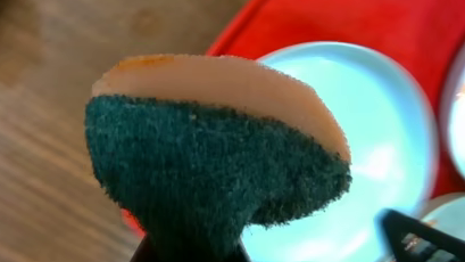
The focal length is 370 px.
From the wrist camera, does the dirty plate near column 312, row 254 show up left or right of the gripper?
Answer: right
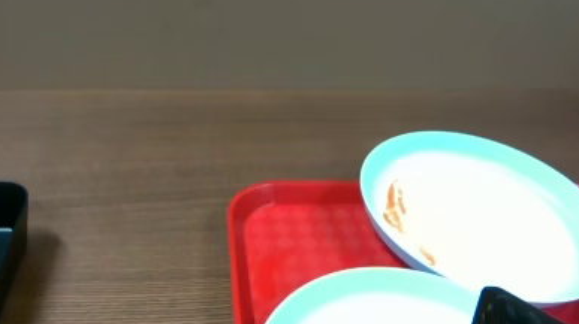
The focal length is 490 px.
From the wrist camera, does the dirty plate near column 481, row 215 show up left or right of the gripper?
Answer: right
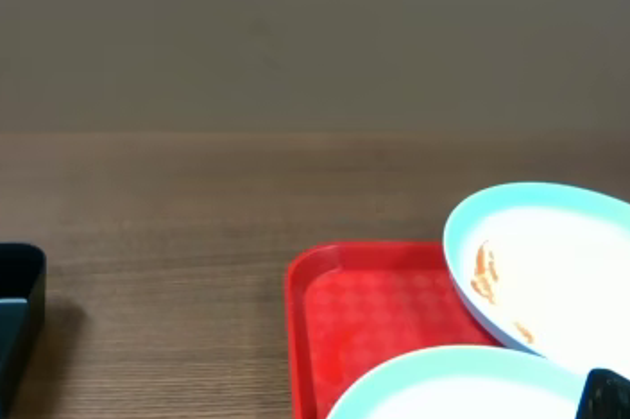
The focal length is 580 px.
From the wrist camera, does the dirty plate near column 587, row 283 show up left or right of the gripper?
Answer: right
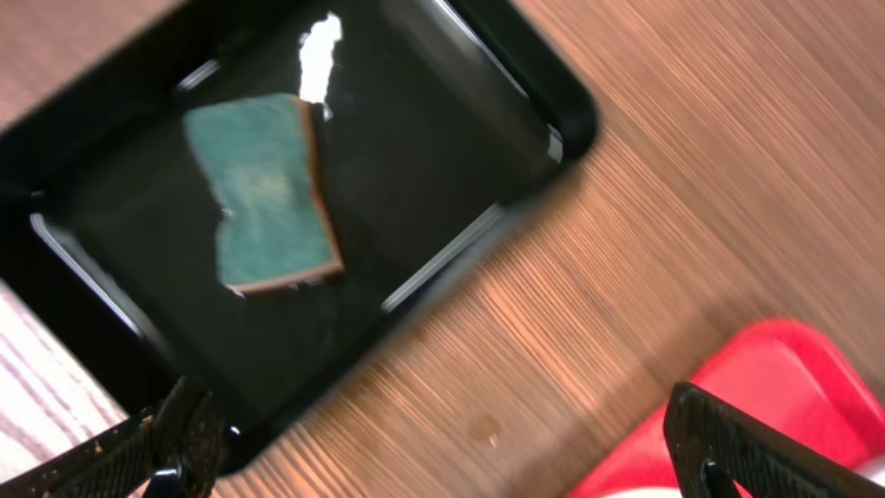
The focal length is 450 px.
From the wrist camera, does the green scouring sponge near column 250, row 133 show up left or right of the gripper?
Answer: left
